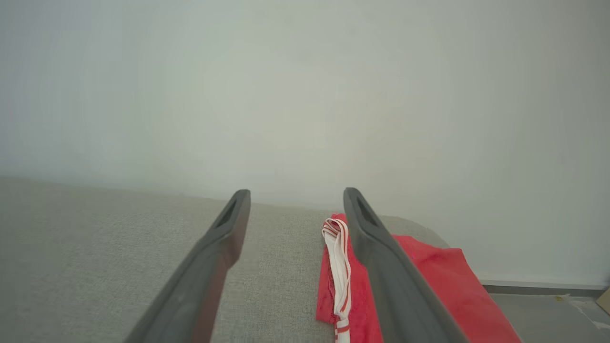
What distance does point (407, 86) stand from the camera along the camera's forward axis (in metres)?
0.467

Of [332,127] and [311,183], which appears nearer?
[332,127]

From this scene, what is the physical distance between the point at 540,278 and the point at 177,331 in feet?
3.382

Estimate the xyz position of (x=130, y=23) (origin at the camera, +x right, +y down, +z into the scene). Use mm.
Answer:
(-329, -312, 418)

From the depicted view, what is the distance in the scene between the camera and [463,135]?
509 millimetres

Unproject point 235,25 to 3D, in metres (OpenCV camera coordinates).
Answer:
(-0.130, -0.303, 0.423)

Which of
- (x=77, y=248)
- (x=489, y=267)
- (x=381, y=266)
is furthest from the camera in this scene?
(x=489, y=267)

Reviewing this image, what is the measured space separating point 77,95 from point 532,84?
955 millimetres

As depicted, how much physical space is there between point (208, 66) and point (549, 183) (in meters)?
0.842

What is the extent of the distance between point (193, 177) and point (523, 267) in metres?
0.966

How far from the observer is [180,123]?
497 millimetres

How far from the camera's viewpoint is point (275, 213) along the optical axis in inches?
15.79

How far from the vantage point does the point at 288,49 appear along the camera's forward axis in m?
0.440

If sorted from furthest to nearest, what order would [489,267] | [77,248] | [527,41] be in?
[489,267] > [527,41] > [77,248]

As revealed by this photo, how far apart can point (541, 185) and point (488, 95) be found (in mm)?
296

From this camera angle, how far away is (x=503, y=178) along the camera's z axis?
1.815 ft

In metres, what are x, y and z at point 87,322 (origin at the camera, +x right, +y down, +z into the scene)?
(-0.195, 0.118, 0.197)

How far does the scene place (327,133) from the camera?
50.6 cm

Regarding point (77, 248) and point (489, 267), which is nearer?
point (77, 248)

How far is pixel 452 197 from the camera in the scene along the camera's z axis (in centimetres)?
57.4

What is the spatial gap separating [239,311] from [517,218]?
73.2 cm

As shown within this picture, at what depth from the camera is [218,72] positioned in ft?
1.495

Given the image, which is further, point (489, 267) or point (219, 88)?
point (489, 267)
